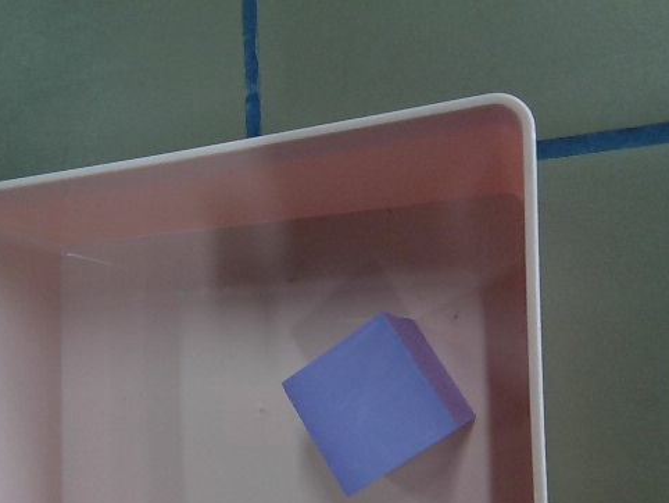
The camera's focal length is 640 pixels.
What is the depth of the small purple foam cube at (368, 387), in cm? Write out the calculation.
Real size ≈ 6.0 cm
Edge pixels: (340, 341), (411, 456)
Size in the image = √((411 − 340)² + (456 − 341)²) = 135 px
Depth = focal length × real size / size in the image = 640 × 6.0 / 135 = 28.4 cm
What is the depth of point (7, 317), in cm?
39.6
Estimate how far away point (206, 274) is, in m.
0.392
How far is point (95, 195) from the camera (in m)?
0.328
